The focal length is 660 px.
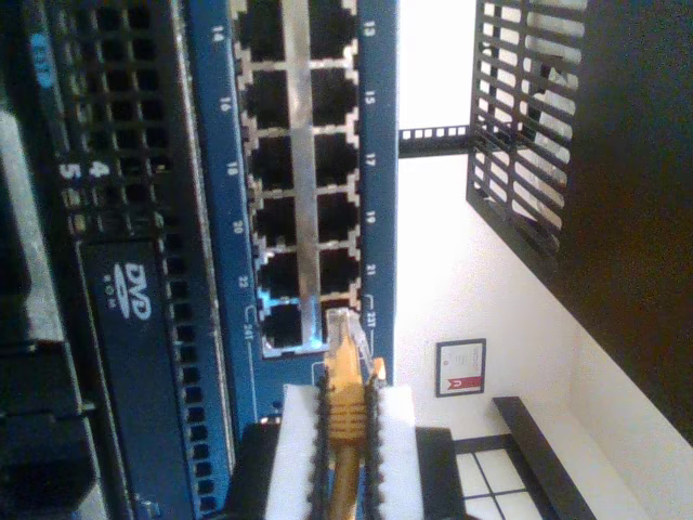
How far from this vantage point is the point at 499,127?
54.0 cm

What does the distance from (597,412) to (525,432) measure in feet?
1.45

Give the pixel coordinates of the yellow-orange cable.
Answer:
(343, 433)

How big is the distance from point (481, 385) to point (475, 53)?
3.82 metres

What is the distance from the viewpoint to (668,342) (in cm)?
32.3

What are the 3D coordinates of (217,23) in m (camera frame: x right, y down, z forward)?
(-0.028, -0.048, 0.135)

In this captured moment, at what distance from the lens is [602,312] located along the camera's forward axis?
38.6 centimetres

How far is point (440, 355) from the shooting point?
157.49 inches

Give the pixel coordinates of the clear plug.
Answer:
(343, 328)

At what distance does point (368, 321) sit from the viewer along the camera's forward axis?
0.17m

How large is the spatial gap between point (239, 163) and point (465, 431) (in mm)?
4239

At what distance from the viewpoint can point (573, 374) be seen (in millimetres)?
4176

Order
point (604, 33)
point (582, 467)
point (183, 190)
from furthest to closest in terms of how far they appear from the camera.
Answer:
point (582, 467) > point (604, 33) > point (183, 190)

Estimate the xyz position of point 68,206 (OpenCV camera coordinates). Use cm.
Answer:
(-5.8, -1.0, 13.5)

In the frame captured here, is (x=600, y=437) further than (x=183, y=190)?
Yes

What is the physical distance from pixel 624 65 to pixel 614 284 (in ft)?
0.38

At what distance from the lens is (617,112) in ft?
1.14

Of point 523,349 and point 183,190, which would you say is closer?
point 183,190

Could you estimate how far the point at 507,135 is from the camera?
0.53 metres
